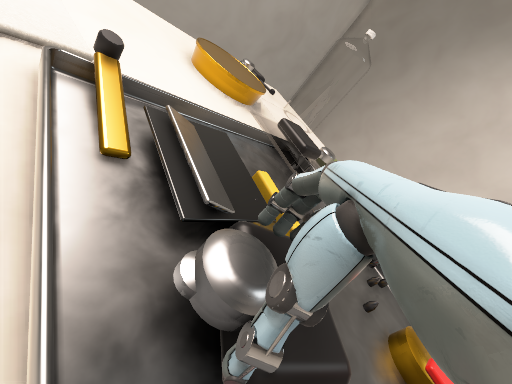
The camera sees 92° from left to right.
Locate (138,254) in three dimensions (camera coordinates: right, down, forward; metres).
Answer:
(-0.109, 0.058, 0.228)

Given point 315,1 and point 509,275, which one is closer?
point 509,275

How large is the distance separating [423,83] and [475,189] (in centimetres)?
92.6

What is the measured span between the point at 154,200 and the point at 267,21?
7.731 feet

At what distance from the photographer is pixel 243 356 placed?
0.388 ft

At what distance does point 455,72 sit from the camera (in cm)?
186.9

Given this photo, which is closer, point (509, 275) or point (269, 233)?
point (509, 275)

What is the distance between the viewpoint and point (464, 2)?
6.138ft

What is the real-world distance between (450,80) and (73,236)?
8.232 ft

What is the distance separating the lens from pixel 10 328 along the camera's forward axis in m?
0.152

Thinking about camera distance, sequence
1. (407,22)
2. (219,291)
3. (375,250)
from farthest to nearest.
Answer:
(407,22), (219,291), (375,250)

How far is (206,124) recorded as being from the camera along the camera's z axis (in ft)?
1.654

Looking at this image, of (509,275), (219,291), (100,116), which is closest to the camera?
(509,275)

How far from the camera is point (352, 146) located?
236.8 cm

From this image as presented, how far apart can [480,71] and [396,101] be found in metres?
0.544

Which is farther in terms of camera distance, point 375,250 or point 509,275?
point 375,250

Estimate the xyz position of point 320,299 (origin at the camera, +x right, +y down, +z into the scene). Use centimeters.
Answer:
(2.8, 4.7, 10.8)

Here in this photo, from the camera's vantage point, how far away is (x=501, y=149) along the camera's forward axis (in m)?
1.656

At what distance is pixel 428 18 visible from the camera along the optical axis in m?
2.027

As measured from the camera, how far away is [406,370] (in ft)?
1.110

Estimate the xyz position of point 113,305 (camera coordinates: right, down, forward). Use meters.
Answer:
(-0.109, 0.087, 0.189)

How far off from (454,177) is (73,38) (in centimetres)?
225.8

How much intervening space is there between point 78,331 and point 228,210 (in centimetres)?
16.9
